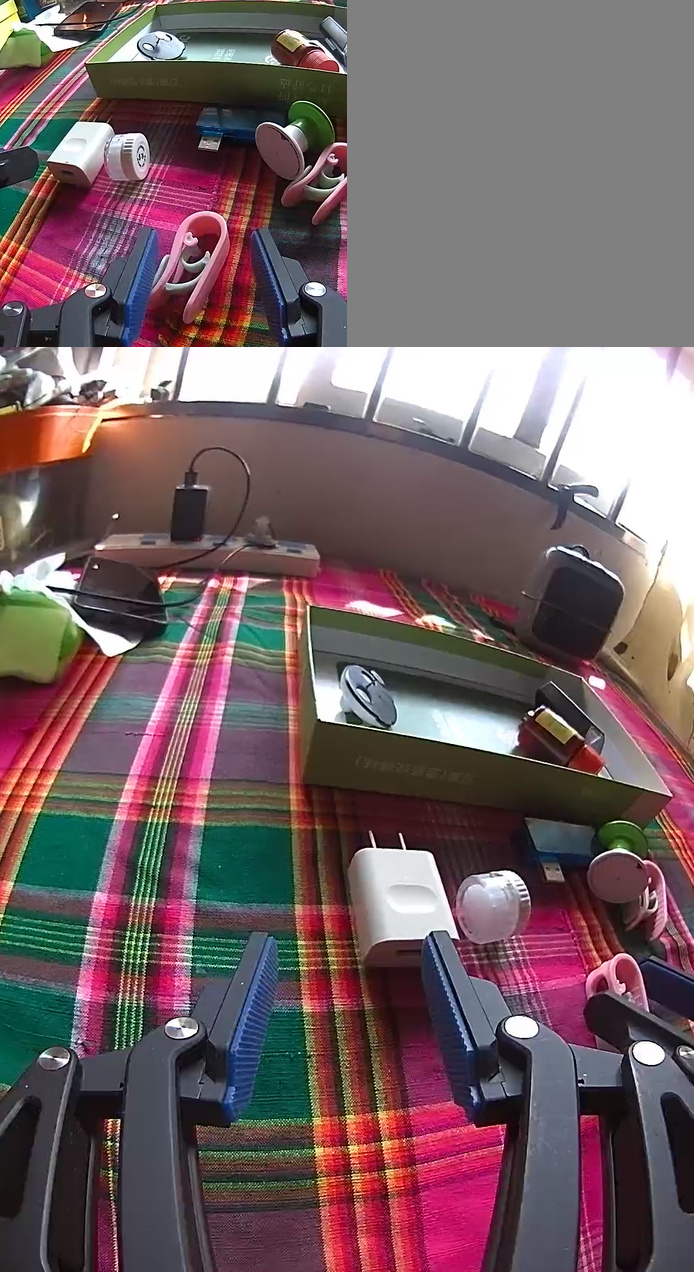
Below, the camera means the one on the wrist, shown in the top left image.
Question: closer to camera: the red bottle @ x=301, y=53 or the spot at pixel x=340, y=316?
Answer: the spot at pixel x=340, y=316

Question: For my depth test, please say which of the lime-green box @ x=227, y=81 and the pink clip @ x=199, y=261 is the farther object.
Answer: the lime-green box

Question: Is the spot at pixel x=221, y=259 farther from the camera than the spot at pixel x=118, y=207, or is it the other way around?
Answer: the spot at pixel x=118, y=207

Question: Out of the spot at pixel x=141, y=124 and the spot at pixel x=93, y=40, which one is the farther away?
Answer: the spot at pixel x=93, y=40

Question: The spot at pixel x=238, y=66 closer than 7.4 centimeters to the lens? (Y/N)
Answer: N

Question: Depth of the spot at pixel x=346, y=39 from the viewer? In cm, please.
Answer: approximately 18.4 centimeters

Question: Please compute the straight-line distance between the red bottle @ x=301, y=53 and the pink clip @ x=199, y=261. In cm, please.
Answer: approximately 15.9 centimeters

